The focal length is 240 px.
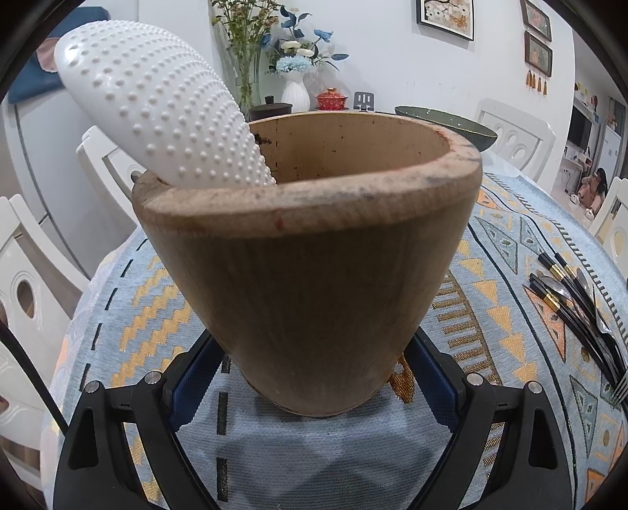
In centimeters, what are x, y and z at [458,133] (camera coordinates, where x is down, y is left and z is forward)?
(-26.0, -28.9, 36.2)

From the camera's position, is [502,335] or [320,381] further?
[502,335]

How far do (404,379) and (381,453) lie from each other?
0.047 metres

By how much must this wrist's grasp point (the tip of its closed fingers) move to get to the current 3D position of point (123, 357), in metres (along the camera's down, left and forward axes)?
(0.035, 0.142, 0.001)

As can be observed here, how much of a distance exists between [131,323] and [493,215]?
0.400 metres

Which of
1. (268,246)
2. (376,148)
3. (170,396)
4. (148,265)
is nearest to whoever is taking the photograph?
(268,246)

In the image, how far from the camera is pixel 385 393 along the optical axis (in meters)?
0.119

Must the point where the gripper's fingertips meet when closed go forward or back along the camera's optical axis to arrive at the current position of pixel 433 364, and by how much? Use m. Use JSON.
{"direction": "back", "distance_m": 0.051}

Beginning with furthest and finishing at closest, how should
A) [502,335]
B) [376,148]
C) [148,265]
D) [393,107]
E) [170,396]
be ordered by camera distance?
[393,107] > [148,265] > [502,335] > [376,148] > [170,396]

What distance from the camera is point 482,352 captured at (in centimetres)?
12.7

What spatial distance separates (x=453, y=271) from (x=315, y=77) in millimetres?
835

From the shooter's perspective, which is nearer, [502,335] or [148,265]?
[502,335]

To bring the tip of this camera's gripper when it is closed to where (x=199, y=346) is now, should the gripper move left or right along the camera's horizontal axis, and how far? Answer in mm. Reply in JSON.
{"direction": "left", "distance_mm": 46}

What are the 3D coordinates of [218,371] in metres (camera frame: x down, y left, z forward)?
(0.066, 0.058, 0.131)

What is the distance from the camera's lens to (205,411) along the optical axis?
111mm

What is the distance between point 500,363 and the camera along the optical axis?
4.66 inches

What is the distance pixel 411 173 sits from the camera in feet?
0.124

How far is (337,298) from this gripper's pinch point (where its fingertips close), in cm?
9.0

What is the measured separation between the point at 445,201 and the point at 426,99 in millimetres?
1044

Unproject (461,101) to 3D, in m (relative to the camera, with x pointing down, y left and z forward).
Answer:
(-0.701, -0.639, 0.712)

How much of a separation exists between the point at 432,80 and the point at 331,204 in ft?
3.511

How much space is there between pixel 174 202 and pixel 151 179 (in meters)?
0.022

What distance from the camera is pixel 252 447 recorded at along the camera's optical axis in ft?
0.322

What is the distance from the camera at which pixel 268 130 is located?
91mm

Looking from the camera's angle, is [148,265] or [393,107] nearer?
[148,265]

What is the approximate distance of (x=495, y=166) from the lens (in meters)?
0.411

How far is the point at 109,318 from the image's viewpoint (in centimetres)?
15.6
